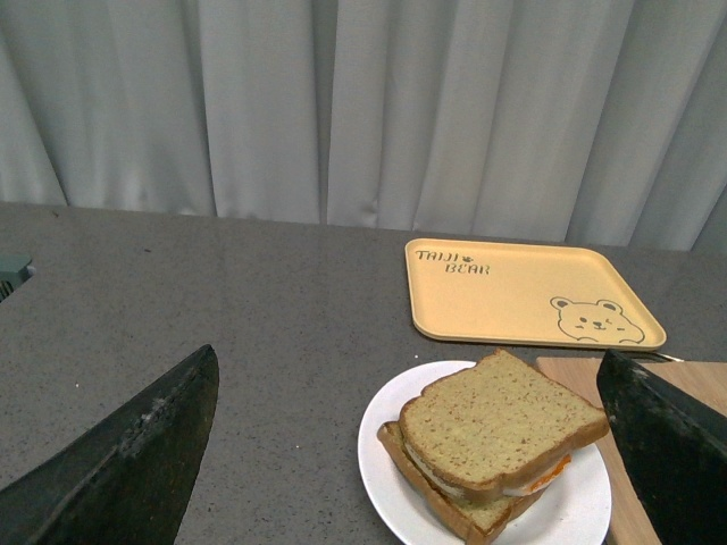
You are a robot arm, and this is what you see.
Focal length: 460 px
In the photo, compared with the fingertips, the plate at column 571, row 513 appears lower.
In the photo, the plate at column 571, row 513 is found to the right of the gripper.
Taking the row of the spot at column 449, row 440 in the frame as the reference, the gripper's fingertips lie above it.
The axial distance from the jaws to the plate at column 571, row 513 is 12.6 cm.
